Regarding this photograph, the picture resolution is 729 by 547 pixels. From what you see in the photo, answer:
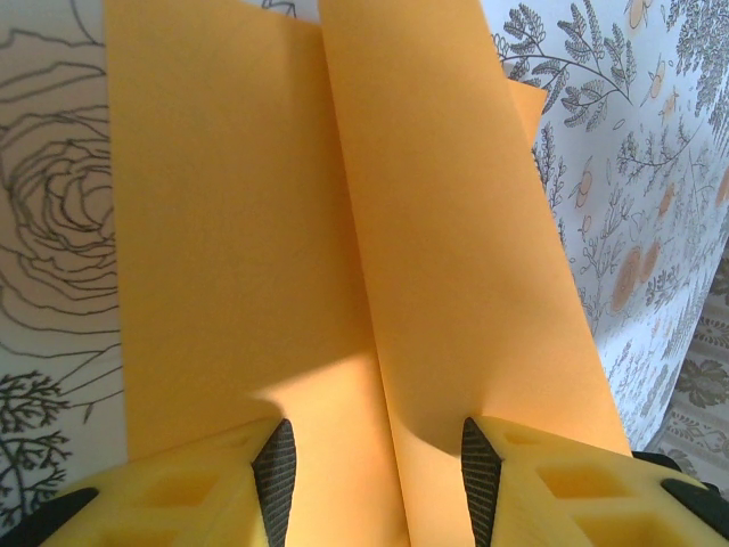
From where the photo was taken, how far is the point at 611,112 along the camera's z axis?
0.539 feet

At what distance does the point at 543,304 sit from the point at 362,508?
0.249 feet

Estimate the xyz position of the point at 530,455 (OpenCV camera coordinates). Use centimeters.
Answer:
(2.6, 2.9, 7.1)

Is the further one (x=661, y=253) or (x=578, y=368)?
(x=661, y=253)

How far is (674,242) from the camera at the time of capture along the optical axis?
0.306 metres

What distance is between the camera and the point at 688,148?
0.844 feet

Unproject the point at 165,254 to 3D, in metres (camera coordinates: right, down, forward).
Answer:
(-0.030, -0.003, 0.066)

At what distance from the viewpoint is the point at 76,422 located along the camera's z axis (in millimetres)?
64

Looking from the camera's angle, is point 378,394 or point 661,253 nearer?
point 378,394

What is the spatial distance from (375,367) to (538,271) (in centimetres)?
4.4

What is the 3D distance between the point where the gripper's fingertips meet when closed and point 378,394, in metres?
0.018

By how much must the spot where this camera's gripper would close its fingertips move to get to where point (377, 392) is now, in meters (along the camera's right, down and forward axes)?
(0.000, -0.005, 0.017)

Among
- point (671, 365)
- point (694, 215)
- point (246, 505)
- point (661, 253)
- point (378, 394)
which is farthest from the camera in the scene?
point (671, 365)

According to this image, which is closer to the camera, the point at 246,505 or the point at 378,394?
the point at 246,505

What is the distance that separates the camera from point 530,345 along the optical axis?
0.092 meters

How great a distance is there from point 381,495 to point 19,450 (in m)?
0.092

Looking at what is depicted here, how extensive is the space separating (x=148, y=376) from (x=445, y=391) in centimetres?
5.7

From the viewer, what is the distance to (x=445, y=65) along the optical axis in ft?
0.253

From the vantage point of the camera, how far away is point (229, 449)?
7.5 centimetres

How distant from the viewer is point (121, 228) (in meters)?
0.061

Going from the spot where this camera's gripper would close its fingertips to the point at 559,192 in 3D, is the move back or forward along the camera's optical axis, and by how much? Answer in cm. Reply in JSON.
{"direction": "forward", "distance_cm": 5.9}

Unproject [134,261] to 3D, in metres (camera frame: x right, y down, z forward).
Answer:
(-0.033, -0.002, 0.063)

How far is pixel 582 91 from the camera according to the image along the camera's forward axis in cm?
14.3

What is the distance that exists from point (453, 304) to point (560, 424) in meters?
0.039

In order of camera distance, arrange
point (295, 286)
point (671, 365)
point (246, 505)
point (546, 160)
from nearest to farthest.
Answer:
point (246, 505) → point (295, 286) → point (546, 160) → point (671, 365)

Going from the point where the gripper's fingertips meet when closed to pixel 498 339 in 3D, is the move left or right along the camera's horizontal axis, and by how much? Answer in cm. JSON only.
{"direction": "right", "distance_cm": 2.5}

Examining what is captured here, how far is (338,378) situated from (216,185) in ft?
0.171
